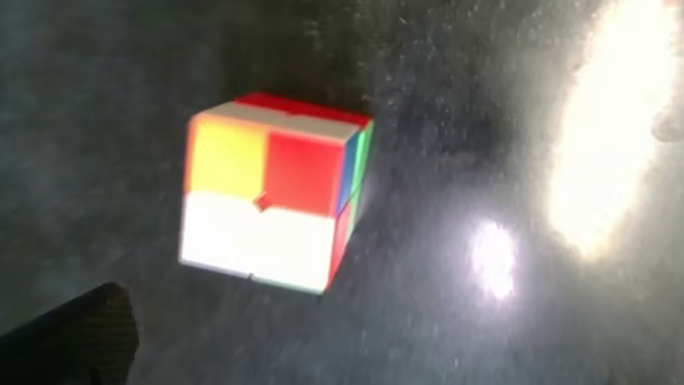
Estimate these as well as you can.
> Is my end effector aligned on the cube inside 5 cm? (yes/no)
yes
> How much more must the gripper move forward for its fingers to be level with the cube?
6.9 cm
